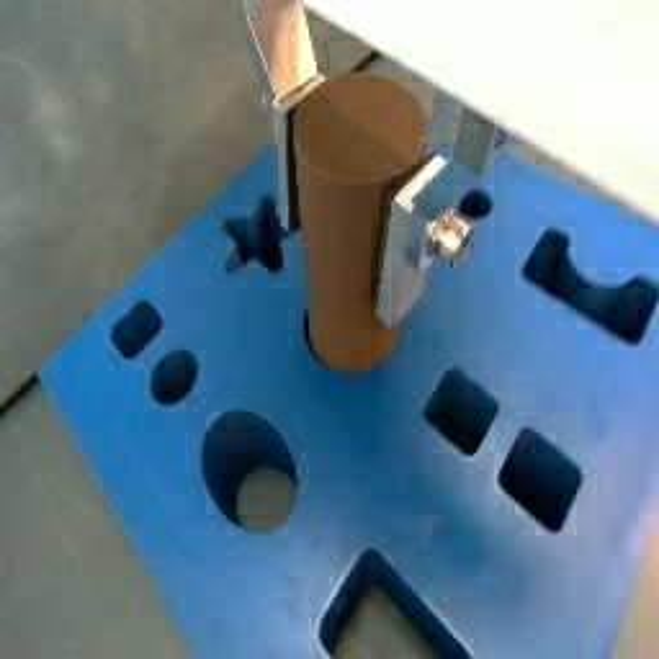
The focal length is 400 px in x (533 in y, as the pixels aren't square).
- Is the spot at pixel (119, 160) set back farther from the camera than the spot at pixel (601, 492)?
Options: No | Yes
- Yes
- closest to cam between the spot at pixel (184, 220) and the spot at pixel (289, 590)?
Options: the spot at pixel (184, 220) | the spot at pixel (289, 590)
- the spot at pixel (289, 590)
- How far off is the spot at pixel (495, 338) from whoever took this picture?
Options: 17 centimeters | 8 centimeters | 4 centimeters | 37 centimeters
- 17 centimeters
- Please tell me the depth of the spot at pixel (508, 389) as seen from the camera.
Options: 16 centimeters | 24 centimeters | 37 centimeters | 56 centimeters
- 16 centimeters
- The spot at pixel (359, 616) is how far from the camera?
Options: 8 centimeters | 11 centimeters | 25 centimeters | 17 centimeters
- 17 centimeters
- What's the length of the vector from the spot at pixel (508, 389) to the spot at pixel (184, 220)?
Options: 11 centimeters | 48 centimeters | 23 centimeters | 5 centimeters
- 23 centimeters
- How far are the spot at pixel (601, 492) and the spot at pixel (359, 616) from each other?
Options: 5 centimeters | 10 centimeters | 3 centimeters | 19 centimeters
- 10 centimeters
